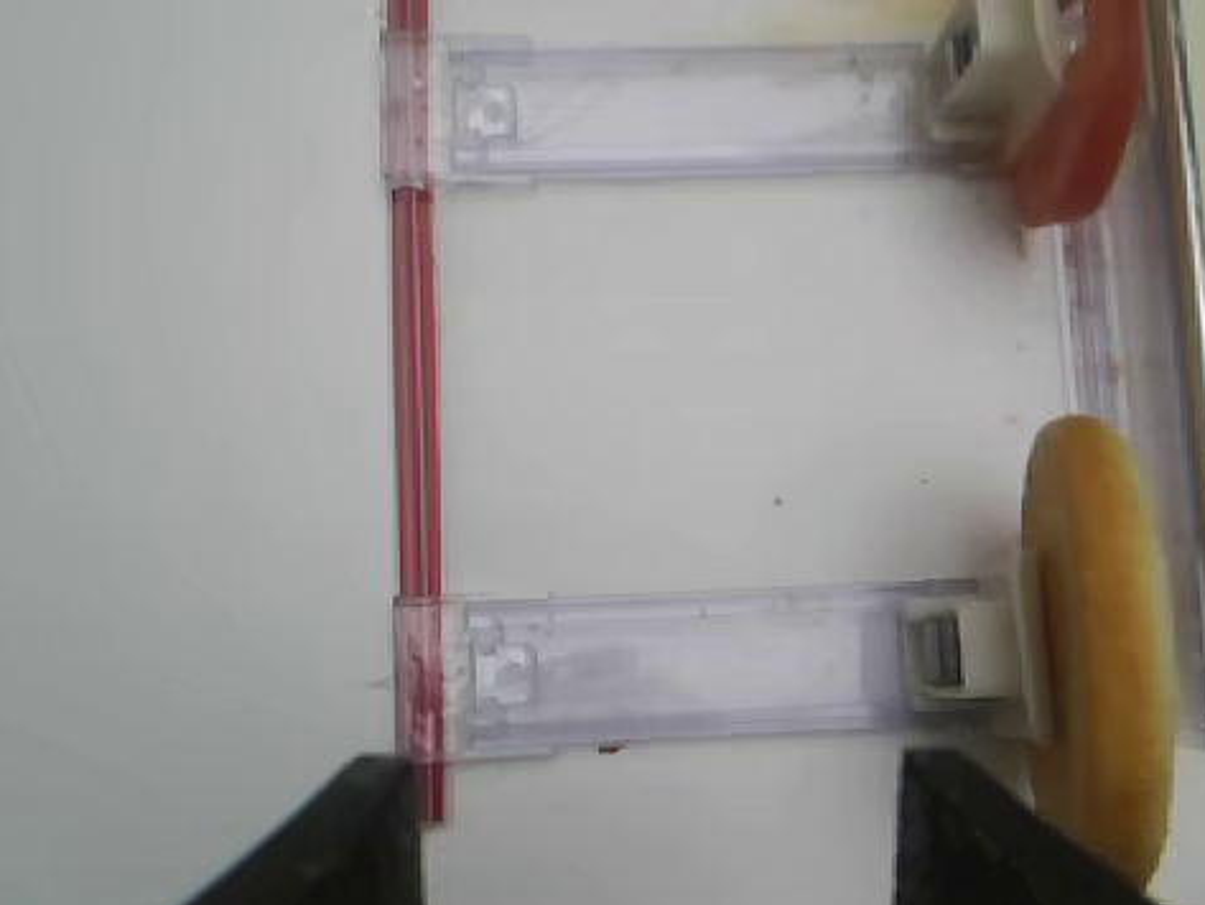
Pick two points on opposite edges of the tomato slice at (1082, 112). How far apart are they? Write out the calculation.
True size ≈ 1.7 cm
Opposite edges: (1057, 101), (1129, 134)
Apparent size = sqrt((1129 - 1057)^2 + (134 - 101)^2) = 79 px
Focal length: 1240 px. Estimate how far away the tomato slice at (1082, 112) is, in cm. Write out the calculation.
Distance = focal length * true size / apparent size = 1240 * 1.7 / 79 = 26.7 cm
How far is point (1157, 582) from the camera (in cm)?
21.5
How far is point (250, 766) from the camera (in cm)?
29.2
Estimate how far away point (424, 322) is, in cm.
30.6
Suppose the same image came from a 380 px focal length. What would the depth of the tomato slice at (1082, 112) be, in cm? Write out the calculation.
Distance = focal length * true size / apparent size = 380 * 1.7 / 79 = 8.2 cm
